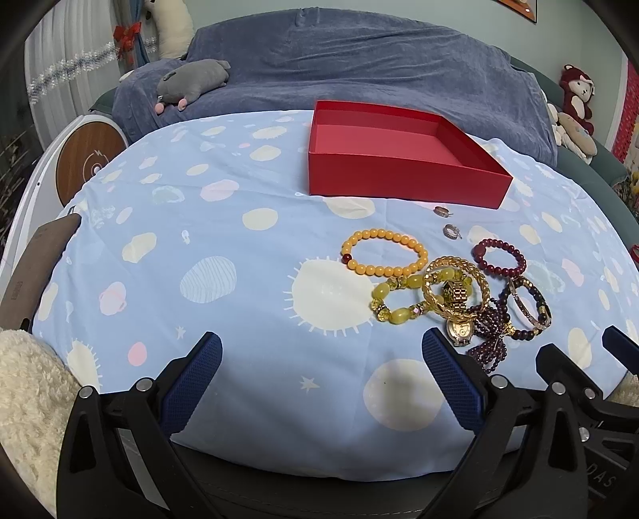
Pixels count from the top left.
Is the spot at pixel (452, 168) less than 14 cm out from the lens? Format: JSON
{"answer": false}

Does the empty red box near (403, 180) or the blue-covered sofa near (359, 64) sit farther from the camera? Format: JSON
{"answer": "blue-covered sofa"}

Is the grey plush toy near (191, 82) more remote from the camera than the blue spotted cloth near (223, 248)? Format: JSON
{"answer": true}

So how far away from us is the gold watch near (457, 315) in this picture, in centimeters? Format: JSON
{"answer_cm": 15.1}

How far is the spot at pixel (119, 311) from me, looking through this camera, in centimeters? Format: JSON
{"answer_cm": 15.3}

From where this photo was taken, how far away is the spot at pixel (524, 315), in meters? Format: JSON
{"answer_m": 0.154}

